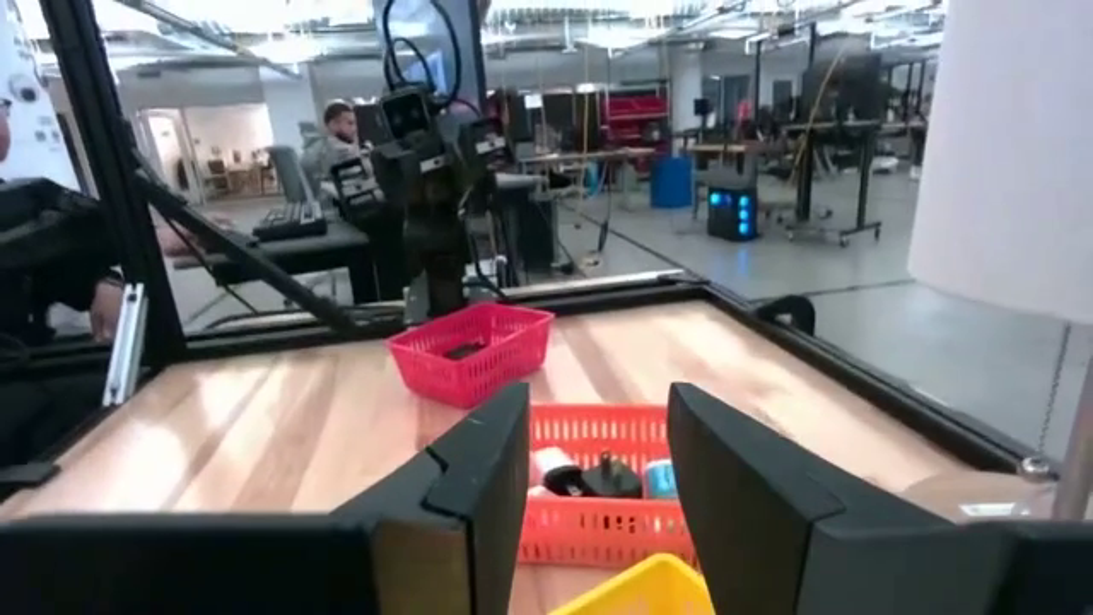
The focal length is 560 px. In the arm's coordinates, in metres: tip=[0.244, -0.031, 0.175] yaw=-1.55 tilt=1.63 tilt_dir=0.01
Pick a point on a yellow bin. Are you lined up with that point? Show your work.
Yellow bin: at (658, 588)
Going straight down, the gripper lands: below the image
Offset right in the image ~ 0.030 m
Offset up in the image ~ 0.103 m
Image right, in the arm's axes = (cos(yaw), sin(yaw)) = (cos(-1.55), sin(-1.55)) = (0.021, -1.000)
Image up, in the arm's axes = (-sin(yaw), cos(yaw)) = (1.000, 0.021)
Move = offset right * image right + offset up * image up = 0.030 * (0.021, -1.000) + 0.103 * (1.000, 0.021) = (0.104, -0.028) m
Target = tip + move = (0.244, -0.031) + (0.104, -0.028) = (0.348, -0.059) m
Length of the move = sqrt(0.104**2 + (-0.028)**2) = 0.108 m
Lined up (within 0.02 m)? 0.108 >= 0.02, so no
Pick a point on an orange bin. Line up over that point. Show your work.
Orange bin: at (598, 532)
Going straight down, the gripper lands: below the image
Offset right in the image ~ 0.007 m
Offset up in the image ~ 0.166 m
Image right, in the arm's axes = (cos(yaw), sin(yaw)) = (cos(-1.55), sin(-1.55)) = (0.021, -1.000)
Image up, in the arm's axes = (-sin(yaw), cos(yaw)) = (1.000, 0.021)
Move = offset right * image right + offset up * image up = 0.007 * (0.021, -1.000) + 0.166 * (1.000, 0.021) = (0.166, -0.004) m
Target = tip + move = (0.244, -0.031) + (0.166, -0.004) = (0.410, -0.035) m
Length of the move = sqrt(0.166**2 + (-0.004)**2) = 0.166 m
Lined up to begin with (within 0.02 m)? 0.166 >= 0.02, so no
